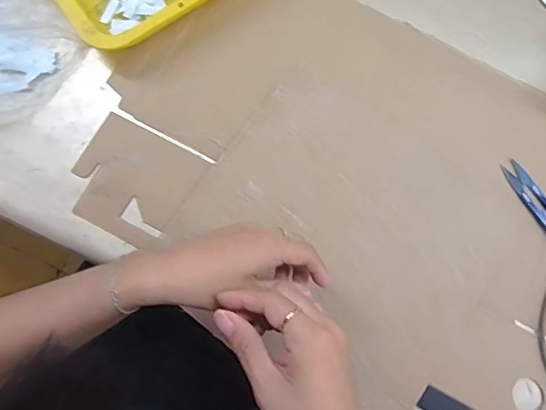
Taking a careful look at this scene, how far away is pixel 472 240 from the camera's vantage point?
1.584ft

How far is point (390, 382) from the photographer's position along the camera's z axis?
0.47 m

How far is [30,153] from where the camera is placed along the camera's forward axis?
481mm

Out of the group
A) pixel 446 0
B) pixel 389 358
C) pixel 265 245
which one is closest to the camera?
pixel 265 245

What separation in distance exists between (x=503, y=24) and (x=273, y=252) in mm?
407

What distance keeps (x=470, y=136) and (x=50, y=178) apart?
1.434ft

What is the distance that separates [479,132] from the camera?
48.9 cm

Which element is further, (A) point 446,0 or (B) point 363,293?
(A) point 446,0

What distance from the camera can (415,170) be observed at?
1.594 feet

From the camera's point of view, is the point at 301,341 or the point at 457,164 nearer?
the point at 301,341

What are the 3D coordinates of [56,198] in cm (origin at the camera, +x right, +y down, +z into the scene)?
(-21.6, -1.0, 47.6)

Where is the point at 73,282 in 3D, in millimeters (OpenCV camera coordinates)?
(-151, 56, 372)

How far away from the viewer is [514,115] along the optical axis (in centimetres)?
49.1

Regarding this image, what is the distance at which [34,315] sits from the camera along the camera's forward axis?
365 millimetres

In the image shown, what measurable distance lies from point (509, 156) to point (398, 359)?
0.779 feet

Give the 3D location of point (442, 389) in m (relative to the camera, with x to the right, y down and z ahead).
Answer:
(0.159, 0.168, 0.464)

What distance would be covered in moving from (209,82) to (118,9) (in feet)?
0.42

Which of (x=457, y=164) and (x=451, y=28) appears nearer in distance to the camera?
(x=457, y=164)

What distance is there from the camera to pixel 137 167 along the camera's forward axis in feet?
1.59

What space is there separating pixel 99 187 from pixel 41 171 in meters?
0.06

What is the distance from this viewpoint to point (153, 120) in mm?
502

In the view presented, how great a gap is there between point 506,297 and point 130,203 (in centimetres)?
38.7

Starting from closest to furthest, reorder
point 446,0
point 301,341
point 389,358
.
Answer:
point 301,341 < point 389,358 < point 446,0
